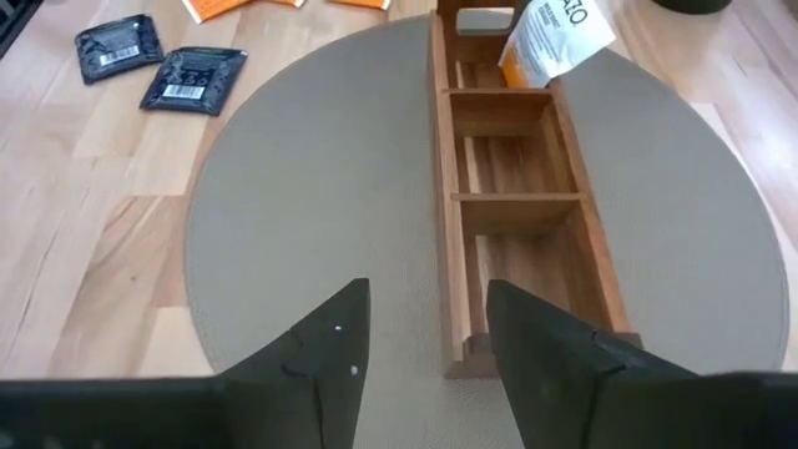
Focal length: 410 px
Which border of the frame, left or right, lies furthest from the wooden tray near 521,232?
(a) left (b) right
(a)
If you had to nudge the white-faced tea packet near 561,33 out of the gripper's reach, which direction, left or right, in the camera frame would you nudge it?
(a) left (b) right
(b)
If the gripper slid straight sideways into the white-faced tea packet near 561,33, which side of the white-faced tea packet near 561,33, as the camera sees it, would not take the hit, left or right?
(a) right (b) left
(a)
